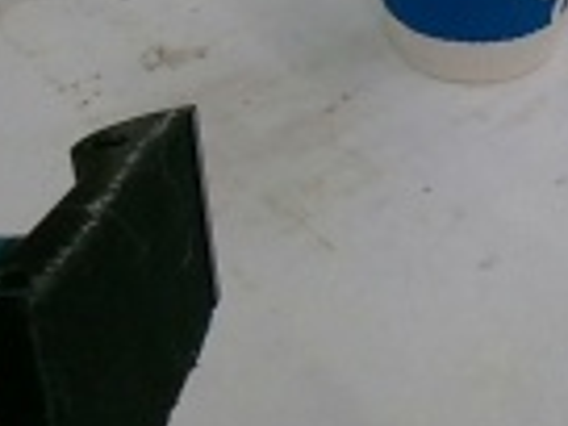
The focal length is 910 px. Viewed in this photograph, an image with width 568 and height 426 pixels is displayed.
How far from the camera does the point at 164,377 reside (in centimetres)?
10.1

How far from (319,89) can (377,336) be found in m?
0.10

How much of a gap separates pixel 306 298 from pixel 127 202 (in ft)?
0.45

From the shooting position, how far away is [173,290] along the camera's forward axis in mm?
104

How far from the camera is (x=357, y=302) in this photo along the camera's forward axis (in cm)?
22.5

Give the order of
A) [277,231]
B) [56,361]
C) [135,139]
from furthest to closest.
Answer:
[277,231], [135,139], [56,361]

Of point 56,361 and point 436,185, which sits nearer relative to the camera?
point 56,361

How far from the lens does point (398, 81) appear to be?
0.29 m

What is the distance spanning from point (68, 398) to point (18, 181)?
0.665ft

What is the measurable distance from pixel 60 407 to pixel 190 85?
22.6 cm

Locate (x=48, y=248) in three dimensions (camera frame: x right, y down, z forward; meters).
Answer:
(-0.020, 0.003, 0.082)

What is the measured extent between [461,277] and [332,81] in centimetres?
9.2

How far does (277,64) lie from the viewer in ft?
0.99

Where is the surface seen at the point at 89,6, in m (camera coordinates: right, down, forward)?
(-0.067, -0.073, 0.338)

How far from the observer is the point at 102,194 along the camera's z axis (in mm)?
91

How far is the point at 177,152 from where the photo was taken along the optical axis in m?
0.11

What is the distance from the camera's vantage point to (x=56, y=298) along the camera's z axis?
0.257 feet

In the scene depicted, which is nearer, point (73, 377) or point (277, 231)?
point (73, 377)

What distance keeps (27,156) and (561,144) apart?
156 mm

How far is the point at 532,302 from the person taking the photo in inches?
8.53

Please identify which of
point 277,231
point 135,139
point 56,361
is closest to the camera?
point 56,361

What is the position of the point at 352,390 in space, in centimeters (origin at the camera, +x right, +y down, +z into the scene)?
(1.6, 4.0, 20.6)

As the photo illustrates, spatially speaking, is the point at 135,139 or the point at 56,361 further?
the point at 135,139
